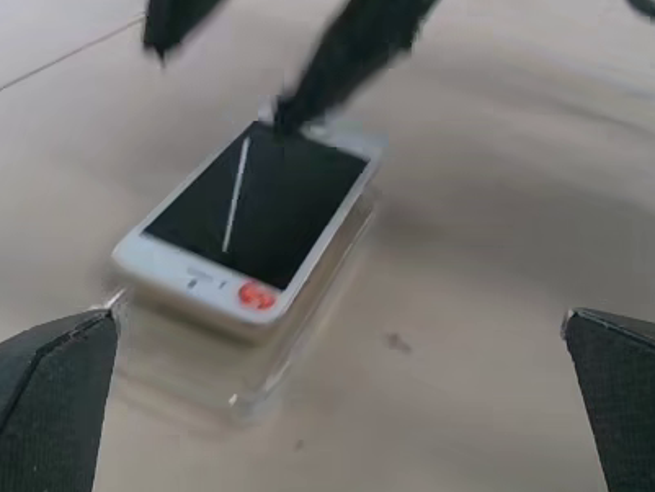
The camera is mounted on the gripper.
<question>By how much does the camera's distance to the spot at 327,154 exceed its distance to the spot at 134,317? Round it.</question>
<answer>The spot at 327,154 is farther by 0.06 metres.</answer>
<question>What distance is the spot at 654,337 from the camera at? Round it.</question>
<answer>Around 0.08 metres.</answer>
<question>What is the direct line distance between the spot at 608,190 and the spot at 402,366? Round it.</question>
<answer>About 0.16 metres apart.</answer>
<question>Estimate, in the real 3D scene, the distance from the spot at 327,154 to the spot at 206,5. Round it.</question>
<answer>0.08 metres</answer>
